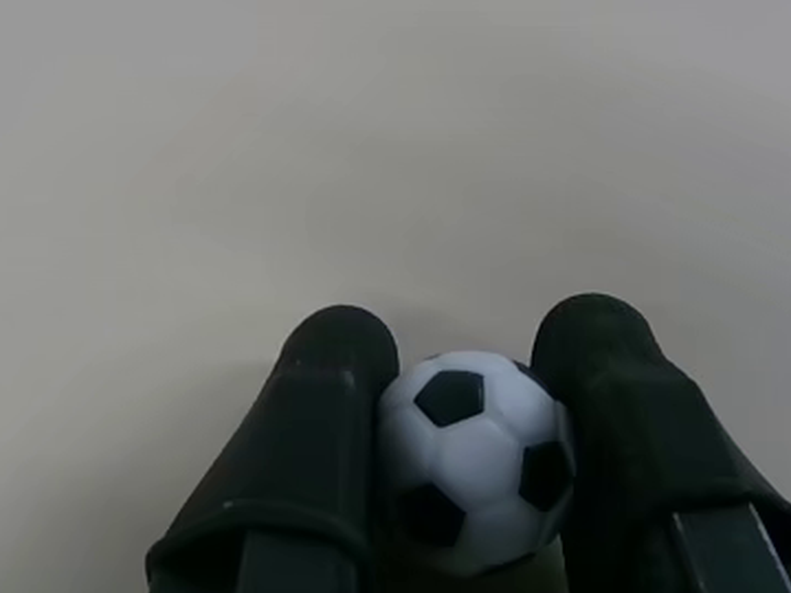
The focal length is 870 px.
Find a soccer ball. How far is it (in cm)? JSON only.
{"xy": [475, 460], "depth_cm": 7.6}
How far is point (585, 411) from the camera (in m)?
0.077
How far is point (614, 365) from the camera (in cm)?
7.9
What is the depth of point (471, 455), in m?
0.076
